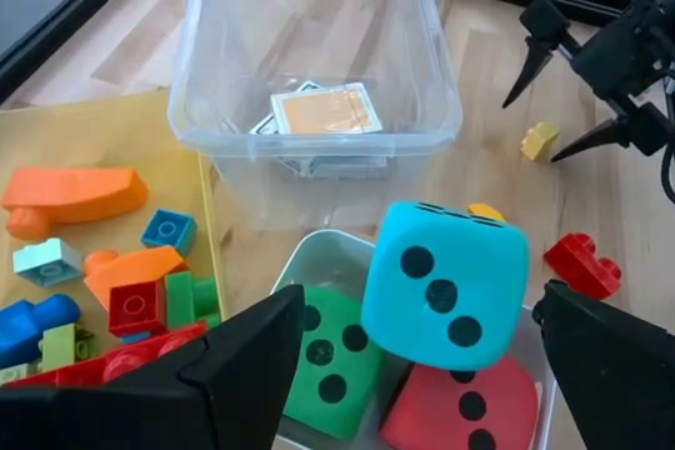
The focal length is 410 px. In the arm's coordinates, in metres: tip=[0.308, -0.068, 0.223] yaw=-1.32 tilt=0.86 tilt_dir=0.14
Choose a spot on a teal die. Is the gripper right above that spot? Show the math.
Teal die: at (443, 286)
Spot straight below the gripper: (368, 383)
Gap right in the picture ≈ 0.032 m
Gap up in the picture ≈ 0.038 m
Picture right, in the arm's axes = (cos(yaw), sin(yaw)) = (cos(-1.32), sin(-1.32)) = (0.248, -0.969)
Picture up, in the arm's axes = (-sin(yaw), cos(yaw)) = (0.969, 0.248)
Move = gap right · picture right + gap up · picture up = 0.032 · (0.248, -0.969) + 0.038 · (0.969, 0.248) = (0.045, -0.022) m
Target = tip + move = (0.308, -0.068) + (0.045, -0.022) = (0.353, -0.090) m
Distance to move = √(0.045² + (-0.022)²) = 0.050 m
Lined up (within 0.02 m)? 0.050 ≥ 0.02, so no
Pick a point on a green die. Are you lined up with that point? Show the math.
Green die: at (328, 364)
Spot straight below the gripper: (368, 383)
Gap right in the picture ≈ -0.025 m
Gap up in the picture ≈ 0.011 m
Picture right, in the arm's axes = (cos(yaw), sin(yaw)) = (cos(-1.32), sin(-1.32)) = (0.248, -0.969)
Picture up, in the arm's axes = (-sin(yaw), cos(yaw)) = (0.969, 0.248)
Move = gap right · picture right + gap up · picture up = -0.025 · (0.248, -0.969) + 0.011 · (0.969, 0.248) = (0.004, 0.027) m
Target = tip + move = (0.308, -0.068) + (0.004, 0.027) = (0.312, -0.041) m
Distance to move = √(0.004² + 0.027²) = 0.027 m
Lined up (within 0.02 m)? 0.027 ≥ 0.02, so no
